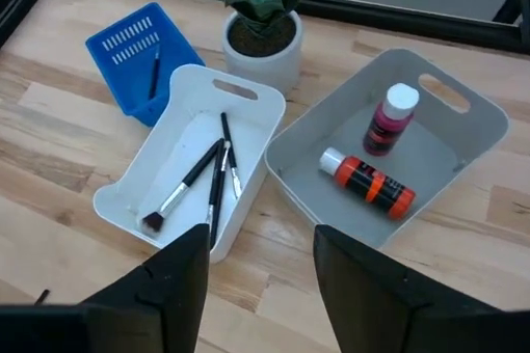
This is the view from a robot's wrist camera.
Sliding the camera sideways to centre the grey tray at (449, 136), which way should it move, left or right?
Right.

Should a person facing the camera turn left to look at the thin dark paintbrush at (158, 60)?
No.

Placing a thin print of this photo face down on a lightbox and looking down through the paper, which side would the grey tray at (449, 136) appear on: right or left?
Left.

